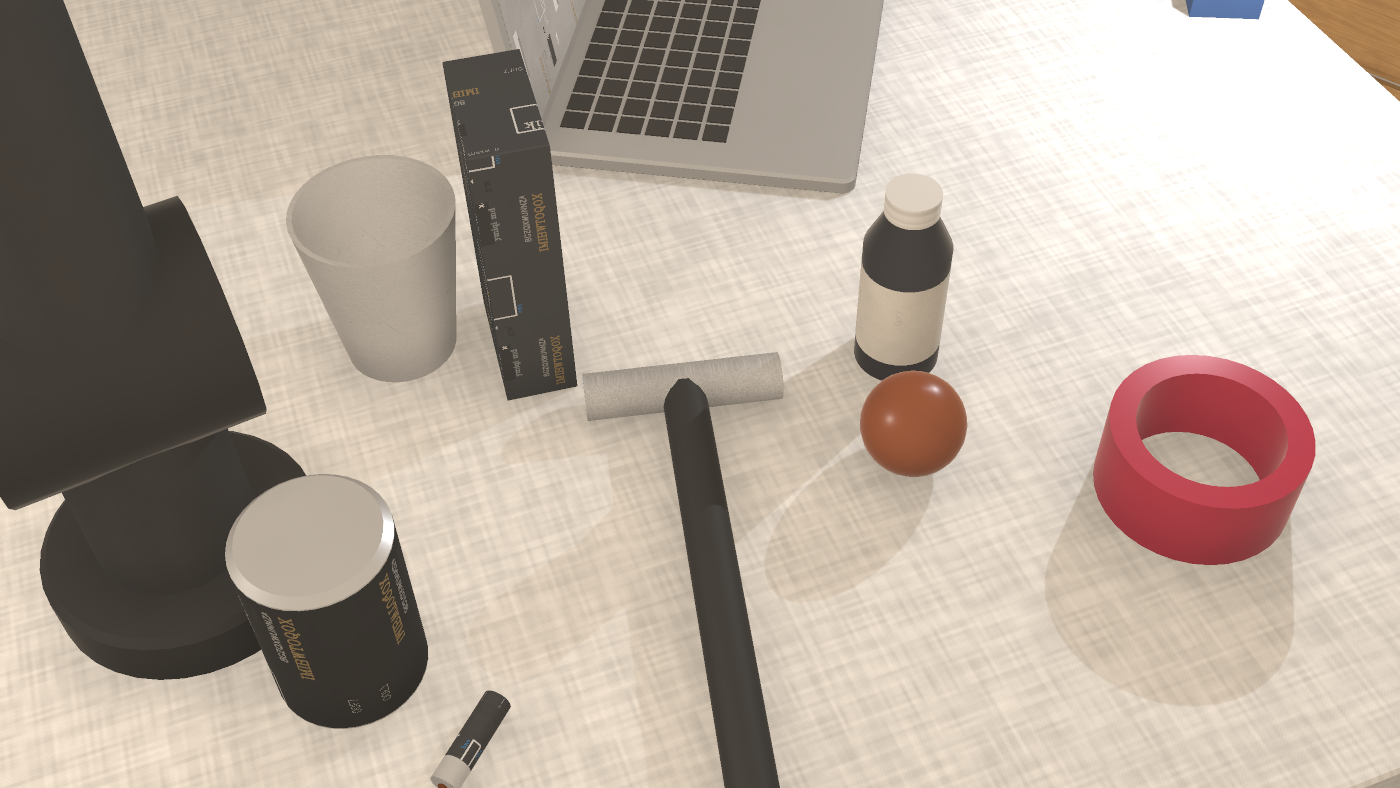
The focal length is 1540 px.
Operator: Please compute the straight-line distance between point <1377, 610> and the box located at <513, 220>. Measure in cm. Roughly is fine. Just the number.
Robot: 48
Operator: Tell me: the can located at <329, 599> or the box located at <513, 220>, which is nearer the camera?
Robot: can
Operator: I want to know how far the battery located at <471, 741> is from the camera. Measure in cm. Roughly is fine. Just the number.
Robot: 71
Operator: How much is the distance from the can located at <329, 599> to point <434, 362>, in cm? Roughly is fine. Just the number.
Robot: 25
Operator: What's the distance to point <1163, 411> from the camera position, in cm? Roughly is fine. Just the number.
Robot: 83
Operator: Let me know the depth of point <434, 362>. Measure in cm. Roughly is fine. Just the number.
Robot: 88
